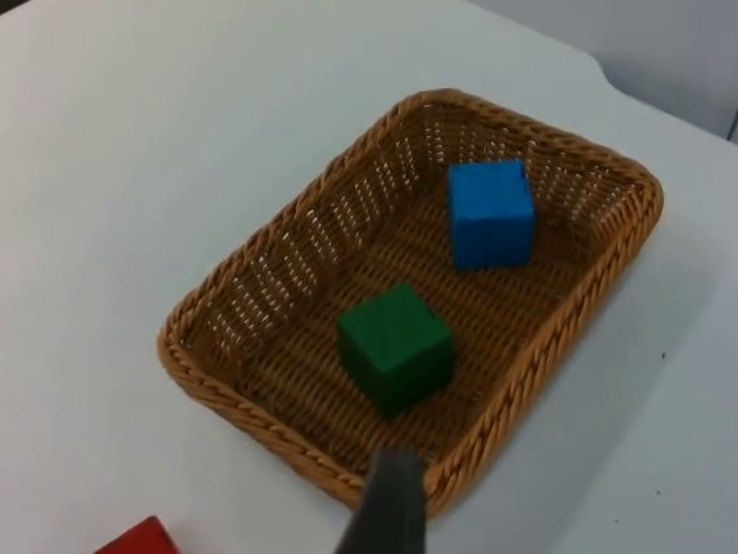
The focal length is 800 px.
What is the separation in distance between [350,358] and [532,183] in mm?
192

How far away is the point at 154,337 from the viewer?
0.530m

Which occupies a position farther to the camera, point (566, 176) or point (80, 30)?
point (80, 30)

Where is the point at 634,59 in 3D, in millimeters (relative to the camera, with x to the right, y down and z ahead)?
(221, -181, 680)

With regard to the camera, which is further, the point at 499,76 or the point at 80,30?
the point at 80,30

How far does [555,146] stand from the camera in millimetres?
540

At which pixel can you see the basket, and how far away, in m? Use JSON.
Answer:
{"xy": [288, 219], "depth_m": 0.505}

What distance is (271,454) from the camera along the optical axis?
471 millimetres

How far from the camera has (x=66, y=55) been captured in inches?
29.31

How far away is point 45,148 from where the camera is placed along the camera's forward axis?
661 millimetres

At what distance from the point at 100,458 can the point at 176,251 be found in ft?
0.542

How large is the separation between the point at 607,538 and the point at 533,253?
195 mm

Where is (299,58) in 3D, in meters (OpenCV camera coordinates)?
(-0.063, -0.198, 0.727)

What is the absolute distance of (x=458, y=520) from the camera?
1.443 feet

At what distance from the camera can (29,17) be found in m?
0.791

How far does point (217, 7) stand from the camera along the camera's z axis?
78.7 centimetres

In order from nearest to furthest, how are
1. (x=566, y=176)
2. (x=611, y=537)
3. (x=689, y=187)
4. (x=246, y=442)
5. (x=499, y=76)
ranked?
(x=611, y=537)
(x=246, y=442)
(x=566, y=176)
(x=689, y=187)
(x=499, y=76)

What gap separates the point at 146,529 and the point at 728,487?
1.019 ft
